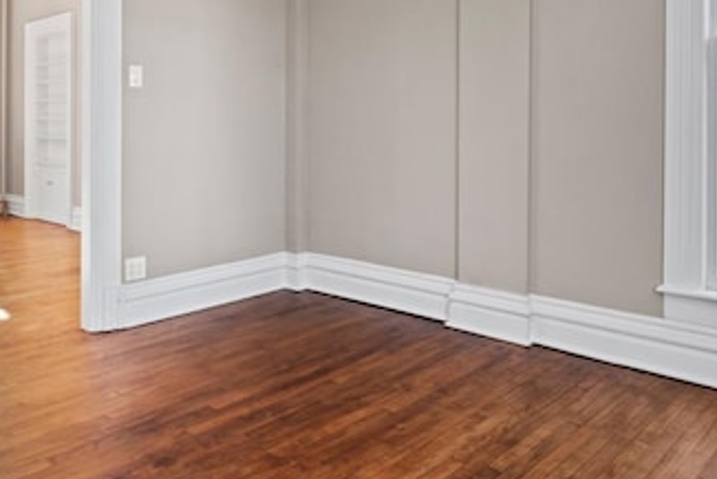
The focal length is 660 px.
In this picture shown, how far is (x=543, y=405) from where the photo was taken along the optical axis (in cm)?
271

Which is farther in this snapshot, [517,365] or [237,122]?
[237,122]

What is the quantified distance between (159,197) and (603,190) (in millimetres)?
2320

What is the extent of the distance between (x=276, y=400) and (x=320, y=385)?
0.24 meters

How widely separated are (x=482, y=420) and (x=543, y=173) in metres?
1.31

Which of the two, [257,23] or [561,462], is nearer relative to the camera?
[561,462]

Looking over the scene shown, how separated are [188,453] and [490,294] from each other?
1.82 meters

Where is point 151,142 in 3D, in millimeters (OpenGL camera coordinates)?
(-1170, 550, -3610)

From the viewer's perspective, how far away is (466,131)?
352cm

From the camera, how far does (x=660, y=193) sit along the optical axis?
297 cm

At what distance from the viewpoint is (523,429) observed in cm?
249

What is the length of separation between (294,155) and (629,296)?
7.28 feet

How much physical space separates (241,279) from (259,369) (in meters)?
1.25

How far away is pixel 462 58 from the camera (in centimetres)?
347

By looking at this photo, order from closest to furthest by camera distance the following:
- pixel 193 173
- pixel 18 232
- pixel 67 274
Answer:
pixel 193 173 < pixel 67 274 < pixel 18 232

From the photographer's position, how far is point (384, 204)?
402 cm

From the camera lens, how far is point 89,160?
11.0 ft

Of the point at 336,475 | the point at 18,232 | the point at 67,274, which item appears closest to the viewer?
the point at 336,475

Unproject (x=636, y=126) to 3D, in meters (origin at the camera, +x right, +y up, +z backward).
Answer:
(1.23, 0.51, -2.99)

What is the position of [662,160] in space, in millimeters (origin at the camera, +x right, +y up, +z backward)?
(1306, 358, -2939)

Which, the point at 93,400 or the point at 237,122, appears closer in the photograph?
the point at 93,400

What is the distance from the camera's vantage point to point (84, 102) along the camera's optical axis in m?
3.34

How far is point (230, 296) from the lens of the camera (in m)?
4.10
